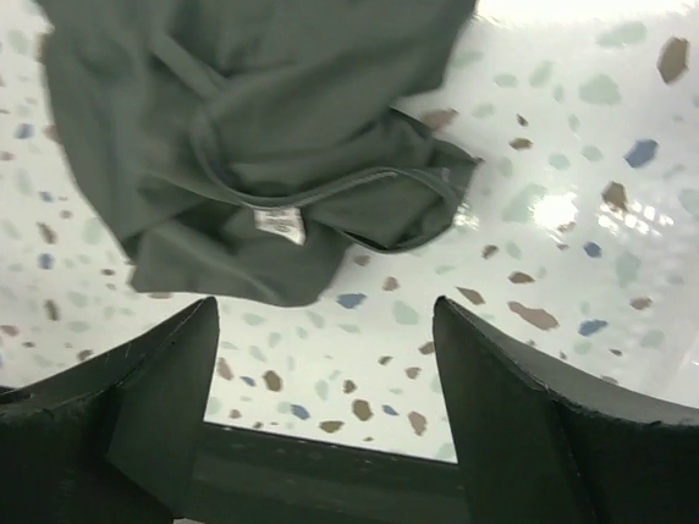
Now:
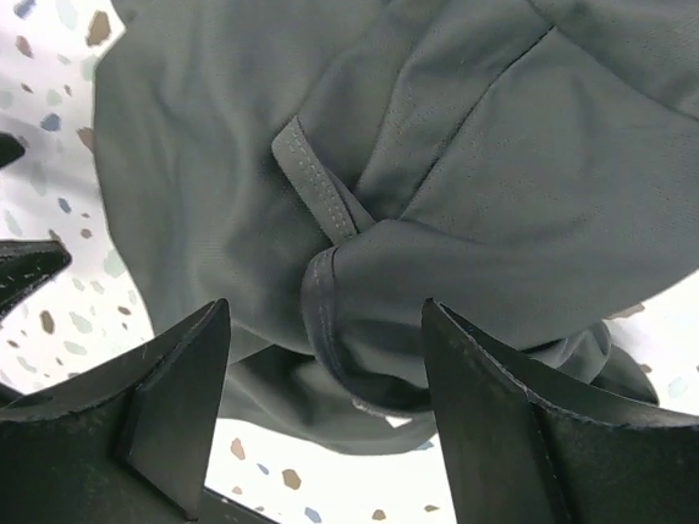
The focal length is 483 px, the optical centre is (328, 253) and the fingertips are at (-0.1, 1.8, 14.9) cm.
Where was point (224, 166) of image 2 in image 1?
[129, 78]
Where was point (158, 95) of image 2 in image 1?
[81, 56]
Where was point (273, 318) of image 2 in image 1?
[184, 169]
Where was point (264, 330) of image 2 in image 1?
[179, 178]
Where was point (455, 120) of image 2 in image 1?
[266, 4]
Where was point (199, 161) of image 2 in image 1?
[115, 87]
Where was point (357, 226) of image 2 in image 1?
[219, 86]
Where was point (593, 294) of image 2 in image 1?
[377, 80]
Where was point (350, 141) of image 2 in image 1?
[203, 38]
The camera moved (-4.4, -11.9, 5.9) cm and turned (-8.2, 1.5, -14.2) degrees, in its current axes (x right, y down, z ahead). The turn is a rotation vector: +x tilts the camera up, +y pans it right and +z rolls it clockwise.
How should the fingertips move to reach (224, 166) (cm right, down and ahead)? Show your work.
Match in image 1: (129, 78)
Lens distortion: small
Corrected for the turn = (129, 78) rotated by (8.2, -1.5, 14.2) degrees = (161, -57)
Shift in y = -57 − 166 = -223 px
Pixels from centre = -57 − 253 = -310 px
Depth = (focal length × move down − pixels from centre × move ahead) ÷ shift = (483 × (-11.9) − (-310) × 5.9) ÷ (-223) = (-5747.7 − (-1829)) ÷ (-223) = -3918.7 ÷ (-223) = 17.6 cm
Right of the camera = (x − centre x) × depth ÷ focal length = (224 − 328) × 17.6 ÷ 483 = -3.8 cm
Down from the camera = (y − centre y) × depth ÷ focal length = (166 − 253) × 17.6 ÷ 483 = -3.2 cm
From the fingertips = (right, down, depth) − fingertips = (-3.8, -3.2, 17.6) − (-0.1, 1.8, 14.9) = (-3.7, -5.0, 2.7) cm
Would the fingertips close on that exact spot? no
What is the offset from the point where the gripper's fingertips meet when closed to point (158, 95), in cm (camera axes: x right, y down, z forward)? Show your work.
Match in image 1: (81, 56)
Lens distortion: small
Corrected for the turn = (81, 56) rotated by (8.2, -1.5, 14.2) degrees = (114, -97)
Shift in y = -97 − 95 = -192 px
Pixels from centre = -97 − 253 = -350 px
Depth = (focal length × move down − pixels from centre × move ahead) ÷ shift = (483 × (-11.9) − (-350) × 5.9) ÷ (-192) = (-5747.7 − (-2065)) ÷ (-192) = -3682.7 ÷ (-192) = 19.2 cm
Right of the camera = (x − centre x) × depth ÷ focal length = (158 − 328) × 19.2 ÷ 483 = -6.8 cm
Down from the camera = (y − centre y) × depth ÷ focal length = (95 − 253) × 19.2 ÷ 483 = -6.3 cm
From the fingertips = (right, down, depth) − fingertips = (-6.8, -6.3, 19.2) − (-0.1, 1.8, 14.9) = (-6.7, -8.1, 4.3) cm
Would the fingertips close on that exact spot? no
